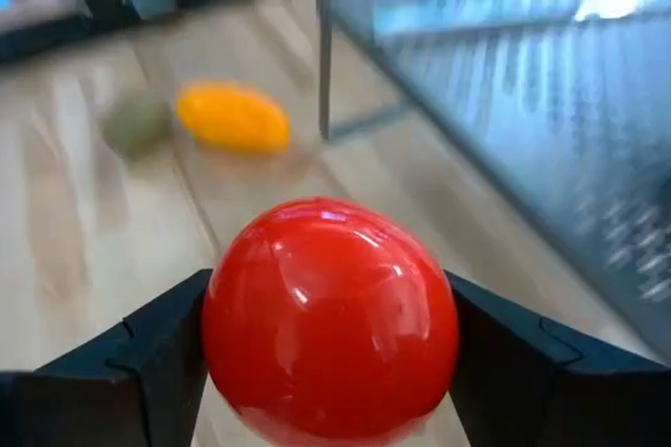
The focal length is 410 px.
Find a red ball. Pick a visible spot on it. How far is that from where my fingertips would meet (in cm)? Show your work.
Where the fingertips would meet: at (328, 290), depth ~ 10.9 cm
Red ball: at (329, 316), depth ~ 7.1 cm
Forward = object depth - fingertip depth = 7.1 - 10.9 = -3.8 cm
Right of the fingertips ~ -0.3 cm
Down from the fingertips ~ -0.2 cm
Straight-line distance = sqrt(forward**2 + right**2 + down**2) = sqrt((-3.8)**2 + (-0.3)**2 + (-0.2)**2) = 3.8 cm
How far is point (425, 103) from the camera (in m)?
0.21
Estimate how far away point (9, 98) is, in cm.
45.4
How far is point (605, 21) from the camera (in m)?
0.24
